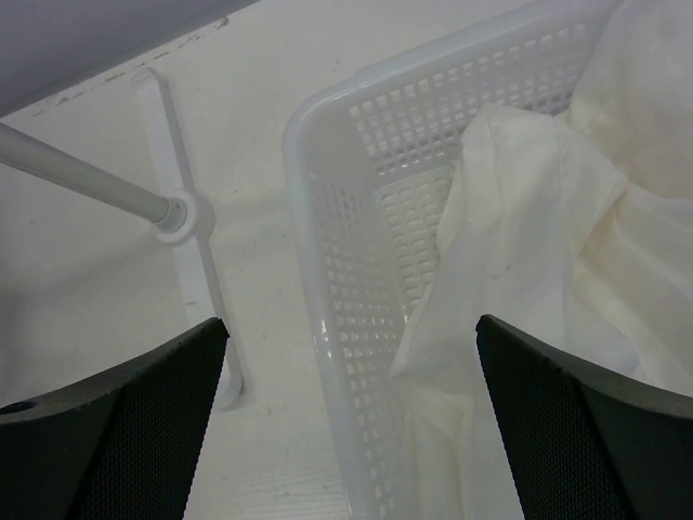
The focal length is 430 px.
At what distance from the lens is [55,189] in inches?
19.58

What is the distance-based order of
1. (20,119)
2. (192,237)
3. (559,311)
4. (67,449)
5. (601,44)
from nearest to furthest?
(67,449) → (559,311) → (601,44) → (192,237) → (20,119)

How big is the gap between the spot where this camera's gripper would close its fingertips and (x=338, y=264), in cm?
14.5

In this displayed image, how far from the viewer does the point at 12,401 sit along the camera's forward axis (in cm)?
45.0

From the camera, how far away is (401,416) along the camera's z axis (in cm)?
29.7

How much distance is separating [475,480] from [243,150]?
358 millimetres

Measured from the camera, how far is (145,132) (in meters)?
0.450

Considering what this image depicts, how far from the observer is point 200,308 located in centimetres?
38.8

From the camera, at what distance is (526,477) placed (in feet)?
0.361

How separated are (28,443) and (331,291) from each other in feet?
0.710

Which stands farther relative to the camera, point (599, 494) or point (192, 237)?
point (192, 237)

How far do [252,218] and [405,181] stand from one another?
0.152m

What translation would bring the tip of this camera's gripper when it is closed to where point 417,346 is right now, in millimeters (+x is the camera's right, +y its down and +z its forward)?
(37, 28, 95)

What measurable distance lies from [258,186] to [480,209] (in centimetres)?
23.3

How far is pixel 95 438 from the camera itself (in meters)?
0.076

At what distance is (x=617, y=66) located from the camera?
0.833ft

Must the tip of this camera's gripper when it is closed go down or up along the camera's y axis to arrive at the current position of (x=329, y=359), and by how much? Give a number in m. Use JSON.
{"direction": "down", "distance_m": 0.037}

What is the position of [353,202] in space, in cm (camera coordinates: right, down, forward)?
(-0.1, -5.2, 34.3)

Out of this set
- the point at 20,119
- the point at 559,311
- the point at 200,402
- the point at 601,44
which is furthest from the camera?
the point at 20,119

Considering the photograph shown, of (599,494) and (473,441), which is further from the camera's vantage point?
(473,441)

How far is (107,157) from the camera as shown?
483 mm

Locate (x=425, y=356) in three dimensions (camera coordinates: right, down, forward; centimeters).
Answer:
(4.0, 5.2, 24.4)

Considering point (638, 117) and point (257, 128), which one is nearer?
point (638, 117)

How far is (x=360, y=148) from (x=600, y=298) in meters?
0.198

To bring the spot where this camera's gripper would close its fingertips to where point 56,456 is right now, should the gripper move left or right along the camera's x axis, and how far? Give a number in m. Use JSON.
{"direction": "left", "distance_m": 0.046}

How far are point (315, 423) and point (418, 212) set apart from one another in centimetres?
19.7

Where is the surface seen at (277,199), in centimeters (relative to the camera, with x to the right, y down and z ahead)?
(-7.5, -6.4, 41.0)
